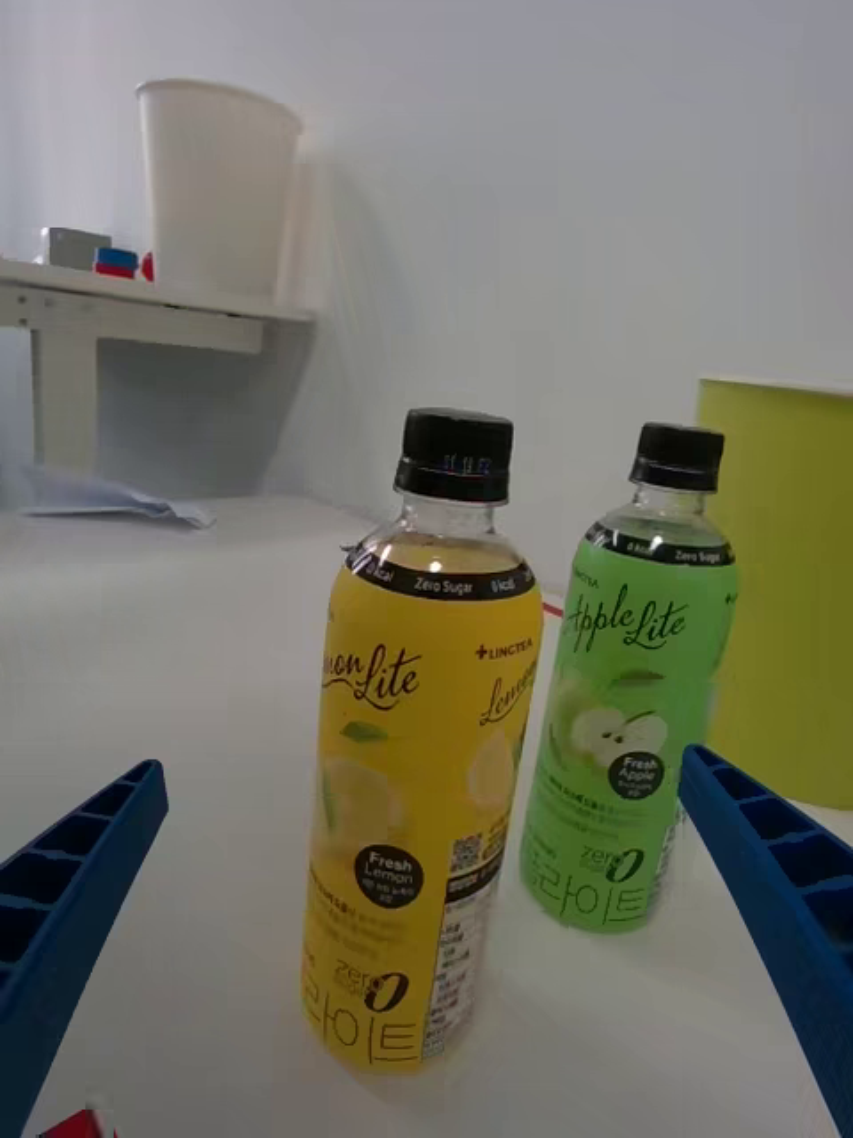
The white bucket measures 189 millimetres across.
Measured from the camera, the white bucket is 884 millimetres away.
